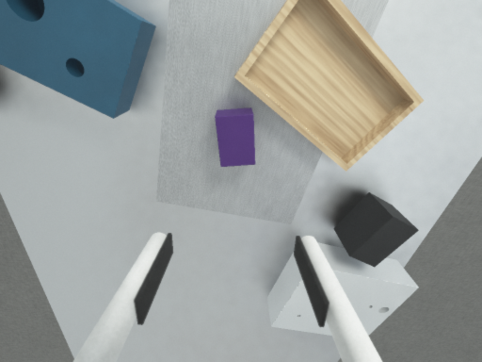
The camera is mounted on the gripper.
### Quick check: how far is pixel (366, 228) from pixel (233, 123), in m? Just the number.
0.24

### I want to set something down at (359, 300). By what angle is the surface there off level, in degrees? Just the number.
0

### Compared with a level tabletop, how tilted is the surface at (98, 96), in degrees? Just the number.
0

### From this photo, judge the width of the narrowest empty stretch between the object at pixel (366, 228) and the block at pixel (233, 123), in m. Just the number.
0.19

